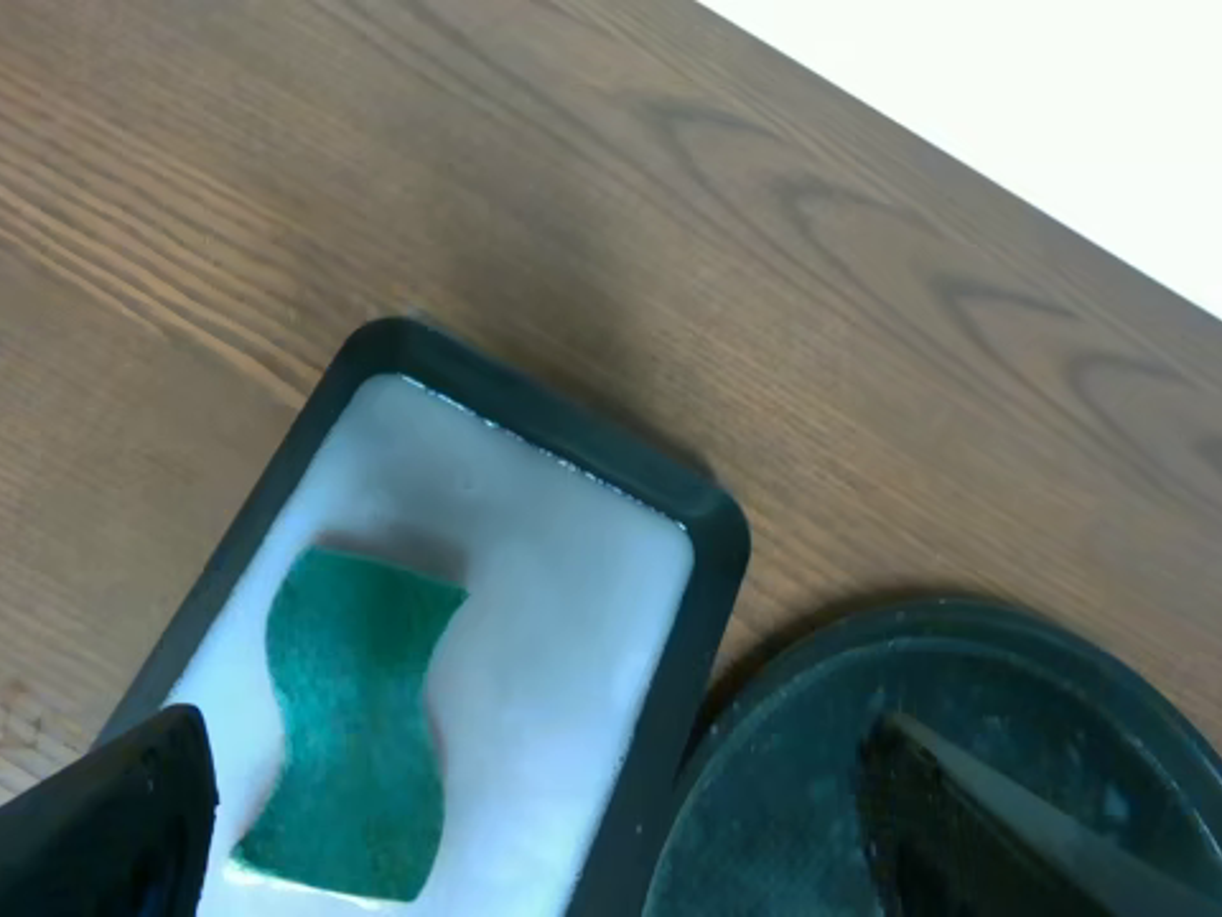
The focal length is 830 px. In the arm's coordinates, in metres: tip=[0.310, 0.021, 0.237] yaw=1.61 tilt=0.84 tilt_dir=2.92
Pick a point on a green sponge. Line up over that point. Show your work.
Green sponge: pixel (339, 839)
Spot straight below the gripper: (354, 755)
Gap right in the image: about -0.002 m
Gap up in the image: about -0.027 m
Image right, in the arm's axes = (cos(yaw), sin(yaw)) = (cos(1.61), sin(1.61)) = (-0.039, 0.999)
Image up, in the arm's axes = (-sin(yaw), cos(yaw)) = (-0.999, -0.039)
Move = gap right * image right + gap up * image up = -0.002 * (-0.039, 0.999) + (-0.027) * (-0.999, -0.039) = (0.027, -0.001) m
Goal = tip + move = (0.310, 0.021) + (0.027, -0.001) = (0.337, 0.020) m
Distance to move = sqrt(0.027^2 + (-0.001)^2) = 0.027 m
Lined up before the move (within 0.02 m)? 0.027 >= 0.02, so no
